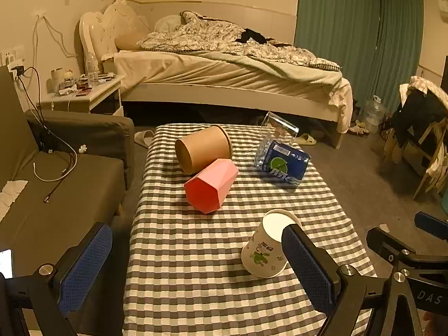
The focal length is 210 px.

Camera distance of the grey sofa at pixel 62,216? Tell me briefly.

Looks like 555 mm.

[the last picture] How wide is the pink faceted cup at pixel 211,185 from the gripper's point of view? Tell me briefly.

Around 59 mm across.

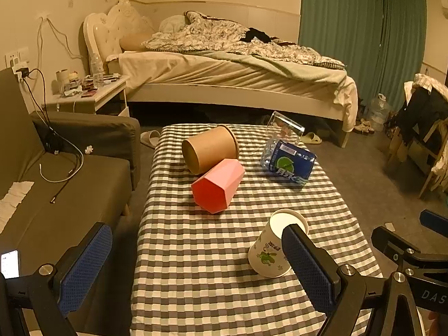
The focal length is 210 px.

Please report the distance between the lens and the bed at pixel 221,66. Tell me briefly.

Estimated at 1329 mm.

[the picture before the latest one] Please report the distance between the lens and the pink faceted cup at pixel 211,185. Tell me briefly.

It's 318 mm away.

